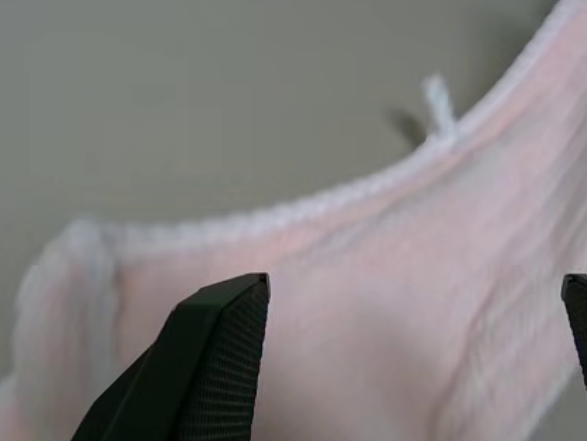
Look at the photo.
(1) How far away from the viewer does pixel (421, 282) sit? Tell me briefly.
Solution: 19.9 centimeters, roughly.
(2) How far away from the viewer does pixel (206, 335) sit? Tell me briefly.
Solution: 7.5 centimeters, roughly.
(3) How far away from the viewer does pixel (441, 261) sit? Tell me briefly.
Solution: 20.6 centimeters, roughly.
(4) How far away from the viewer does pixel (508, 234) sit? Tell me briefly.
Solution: 21.8 centimeters, roughly.
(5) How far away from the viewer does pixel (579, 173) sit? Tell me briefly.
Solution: 23.7 centimeters, roughly.
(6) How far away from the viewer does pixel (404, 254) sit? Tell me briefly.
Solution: 20.5 centimeters, roughly.
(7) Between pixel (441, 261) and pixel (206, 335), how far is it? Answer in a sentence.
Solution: That's roughly 14.8 centimeters.
